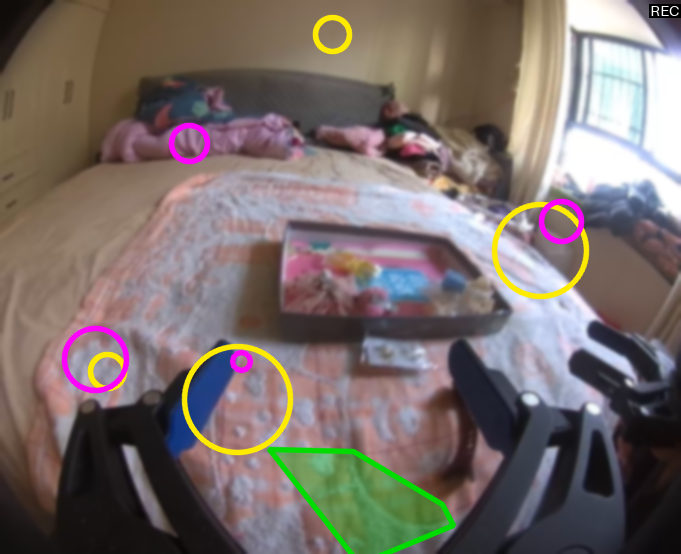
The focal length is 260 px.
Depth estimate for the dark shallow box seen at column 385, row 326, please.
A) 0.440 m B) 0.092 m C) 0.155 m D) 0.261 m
D) 0.261 m
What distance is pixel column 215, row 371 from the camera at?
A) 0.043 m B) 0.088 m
B) 0.088 m
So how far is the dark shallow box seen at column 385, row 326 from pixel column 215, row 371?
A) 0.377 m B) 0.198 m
B) 0.198 m
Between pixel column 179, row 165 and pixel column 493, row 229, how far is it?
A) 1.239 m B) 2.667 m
A) 1.239 m
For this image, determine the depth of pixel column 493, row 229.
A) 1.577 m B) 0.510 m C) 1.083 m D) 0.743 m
D) 0.743 m
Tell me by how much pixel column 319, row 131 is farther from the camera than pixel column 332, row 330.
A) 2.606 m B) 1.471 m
B) 1.471 m
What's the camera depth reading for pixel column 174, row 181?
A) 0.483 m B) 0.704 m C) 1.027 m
B) 0.704 m
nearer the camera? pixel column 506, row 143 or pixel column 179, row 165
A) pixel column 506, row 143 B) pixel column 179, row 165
B) pixel column 179, row 165
